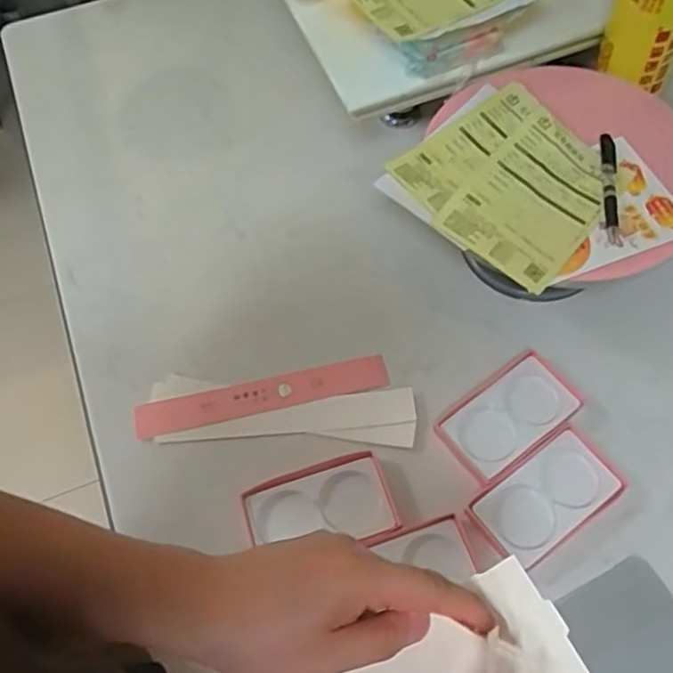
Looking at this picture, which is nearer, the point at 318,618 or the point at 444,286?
the point at 318,618

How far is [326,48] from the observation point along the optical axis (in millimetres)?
754

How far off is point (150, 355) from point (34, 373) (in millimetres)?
973

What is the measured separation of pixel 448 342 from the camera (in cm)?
73.7

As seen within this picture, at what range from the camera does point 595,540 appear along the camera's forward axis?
2.066 ft

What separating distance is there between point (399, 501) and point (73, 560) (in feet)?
1.292

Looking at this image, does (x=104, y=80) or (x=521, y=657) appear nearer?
(x=521, y=657)

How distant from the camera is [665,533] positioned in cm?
63.0

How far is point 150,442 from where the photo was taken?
26.86 inches

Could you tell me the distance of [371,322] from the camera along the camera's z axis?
754mm

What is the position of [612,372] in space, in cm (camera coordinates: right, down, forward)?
(30.4, 4.0, 70.5)

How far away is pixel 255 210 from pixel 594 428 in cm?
48.1

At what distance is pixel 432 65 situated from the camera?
2.287 ft

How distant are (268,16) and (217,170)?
0.956 feet

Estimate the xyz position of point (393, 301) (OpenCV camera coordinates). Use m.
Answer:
(0.069, -0.042, 0.768)

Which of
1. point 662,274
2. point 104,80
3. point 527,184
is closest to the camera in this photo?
point 527,184

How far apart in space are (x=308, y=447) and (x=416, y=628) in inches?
13.74

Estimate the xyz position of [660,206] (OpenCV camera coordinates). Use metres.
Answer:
(0.324, -0.130, 0.638)

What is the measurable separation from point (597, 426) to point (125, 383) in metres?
0.520

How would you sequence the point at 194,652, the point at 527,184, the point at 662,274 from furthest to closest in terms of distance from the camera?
1. the point at 662,274
2. the point at 527,184
3. the point at 194,652

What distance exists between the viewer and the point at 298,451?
2.232 ft

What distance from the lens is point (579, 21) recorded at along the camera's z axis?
77.5cm
